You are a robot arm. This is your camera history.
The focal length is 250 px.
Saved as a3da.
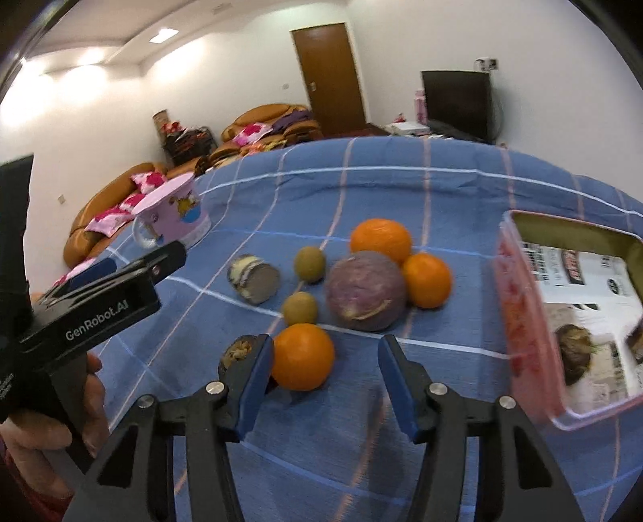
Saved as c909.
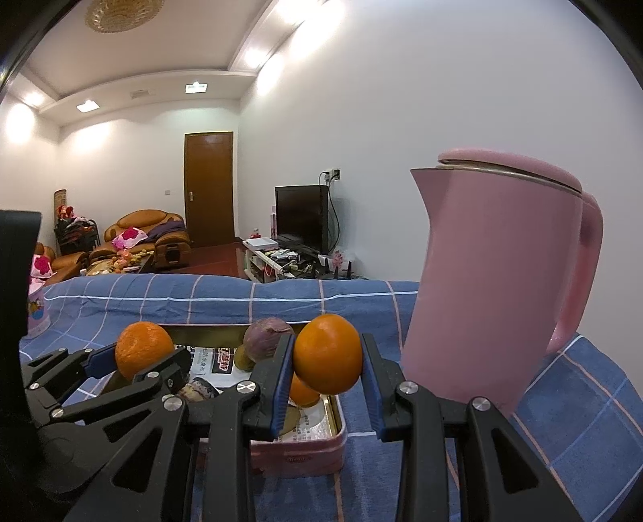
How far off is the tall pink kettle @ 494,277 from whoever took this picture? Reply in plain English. The tall pink kettle @ 494,277 is at a depth of 0.117m.
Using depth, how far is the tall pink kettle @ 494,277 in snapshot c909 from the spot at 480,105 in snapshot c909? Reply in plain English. The 3D distance between the tall pink kettle @ 494,277 in snapshot c909 and the spot at 480,105 in snapshot c909 comes to 1.008m.
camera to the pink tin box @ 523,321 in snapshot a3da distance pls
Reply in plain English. The range from the camera to the pink tin box @ 523,321 in snapshot a3da is 0.103m.
